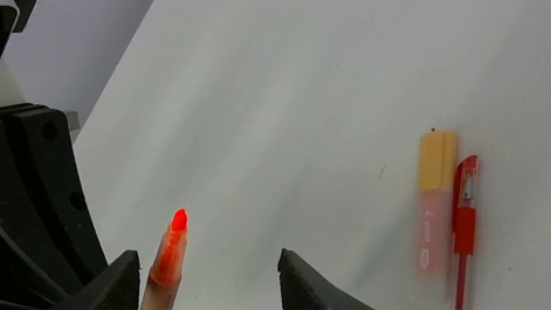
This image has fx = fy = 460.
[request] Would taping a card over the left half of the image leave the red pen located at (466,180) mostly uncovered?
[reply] yes
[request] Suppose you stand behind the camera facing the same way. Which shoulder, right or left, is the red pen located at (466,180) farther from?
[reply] left
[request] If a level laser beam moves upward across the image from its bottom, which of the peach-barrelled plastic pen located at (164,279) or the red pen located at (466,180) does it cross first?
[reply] the peach-barrelled plastic pen
